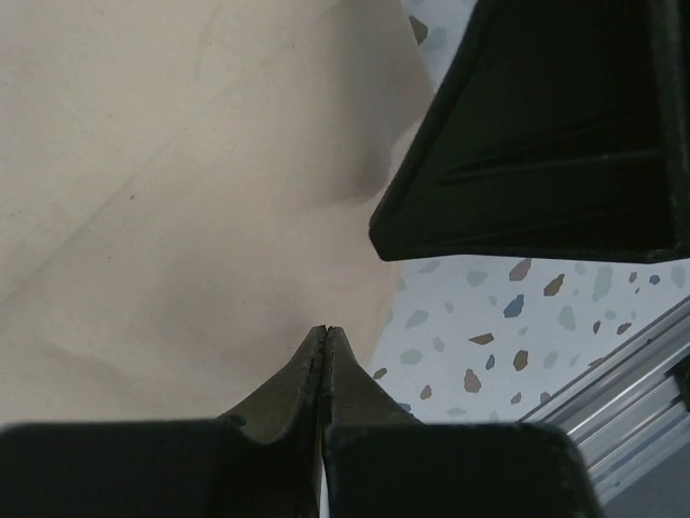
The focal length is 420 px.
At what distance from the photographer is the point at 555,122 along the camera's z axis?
9.2 centimetres

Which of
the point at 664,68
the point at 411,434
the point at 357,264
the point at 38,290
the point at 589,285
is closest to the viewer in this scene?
the point at 411,434

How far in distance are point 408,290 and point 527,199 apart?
0.162 m

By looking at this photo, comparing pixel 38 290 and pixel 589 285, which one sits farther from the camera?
pixel 589 285

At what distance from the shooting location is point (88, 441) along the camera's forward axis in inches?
1.28

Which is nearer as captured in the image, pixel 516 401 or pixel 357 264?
pixel 357 264

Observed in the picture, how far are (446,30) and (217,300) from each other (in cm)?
18.7

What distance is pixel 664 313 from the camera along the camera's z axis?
319mm

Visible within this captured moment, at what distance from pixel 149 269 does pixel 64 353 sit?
4.7 cm

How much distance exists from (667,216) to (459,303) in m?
0.190

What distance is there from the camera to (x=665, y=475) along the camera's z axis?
1.203ft

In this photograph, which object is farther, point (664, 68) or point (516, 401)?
point (516, 401)

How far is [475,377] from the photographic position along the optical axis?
29.2cm

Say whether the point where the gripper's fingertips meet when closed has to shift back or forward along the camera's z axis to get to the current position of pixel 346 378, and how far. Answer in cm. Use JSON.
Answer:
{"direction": "back", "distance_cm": 5.1}

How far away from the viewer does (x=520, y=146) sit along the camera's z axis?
0.098 m

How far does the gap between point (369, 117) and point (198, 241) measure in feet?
0.295

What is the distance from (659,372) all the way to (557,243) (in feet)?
1.041

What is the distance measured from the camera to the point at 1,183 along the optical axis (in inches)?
5.87

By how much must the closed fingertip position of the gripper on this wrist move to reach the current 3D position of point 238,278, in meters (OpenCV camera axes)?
(-0.042, -0.017, 0.037)

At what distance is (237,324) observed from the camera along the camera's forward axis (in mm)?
191

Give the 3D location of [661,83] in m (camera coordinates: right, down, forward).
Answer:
(0.053, -0.030, 0.071)

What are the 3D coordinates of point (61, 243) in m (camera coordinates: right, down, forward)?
(-0.111, -0.007, 0.159)

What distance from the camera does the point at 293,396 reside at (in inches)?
3.38

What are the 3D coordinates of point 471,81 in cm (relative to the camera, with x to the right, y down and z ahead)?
(2.7, -4.0, 9.3)

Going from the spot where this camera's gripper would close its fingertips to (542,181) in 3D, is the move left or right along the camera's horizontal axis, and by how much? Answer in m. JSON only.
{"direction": "right", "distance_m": 0.054}

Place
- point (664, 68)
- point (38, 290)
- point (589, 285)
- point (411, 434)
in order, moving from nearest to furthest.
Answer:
point (411, 434) < point (664, 68) < point (38, 290) < point (589, 285)

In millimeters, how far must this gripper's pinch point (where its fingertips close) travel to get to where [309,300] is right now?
53
